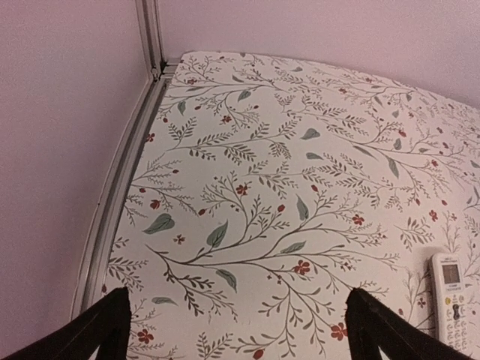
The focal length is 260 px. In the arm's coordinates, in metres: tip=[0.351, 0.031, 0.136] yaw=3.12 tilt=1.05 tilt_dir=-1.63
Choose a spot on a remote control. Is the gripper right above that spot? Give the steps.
Remote control: pixel (448, 285)
Where the gripper would land: (229, 319)
Error right in the picture ≈ 0.244 m
Error up in the picture ≈ 0.002 m
Picture right, in the arm's axes = (cos(yaw), sin(yaw)) = (cos(3.12), sin(3.12)) = (-1.000, 0.022)
Picture up, in the arm's axes = (-sin(yaw), cos(yaw)) = (-0.022, -1.000)
Move = error right * picture right + error up * picture up = 0.244 * (-1.000, 0.022) + 0.002 * (-0.022, -1.000) = (-0.244, 0.003) m
New position = tip + move = (0.351, 0.031) + (-0.244, 0.003) = (0.107, 0.034) m
Length of the move = sqrt((-0.244)^2 + 0.003^2) = 0.244 m
Lined up (within 0.02 m)? 0.244 >= 0.02, so no
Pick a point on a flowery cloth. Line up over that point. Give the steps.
Flowery cloth: pixel (295, 183)
Where the gripper would land: (229, 319)
Error right in the picture ≈ 0.076 m
Error up in the picture ≈ 0.150 m
Picture right, in the arm's axes = (cos(yaw), sin(yaw)) = (cos(3.12), sin(3.12)) = (-1.000, 0.022)
Picture up, in the arm's axes = (-sin(yaw), cos(yaw)) = (-0.022, -1.000)
Move = error right * picture right + error up * picture up = 0.076 * (-1.000, 0.022) + 0.150 * (-0.022, -1.000) = (-0.079, -0.148) m
New position = tip + move = (0.351, 0.031) + (-0.079, -0.148) = (0.272, -0.117) m
Length of the move = sqrt((-0.079)^2 + (-0.148)^2) = 0.168 m
Lined up before the move (within 0.02 m)? 0.168 >= 0.02, so no
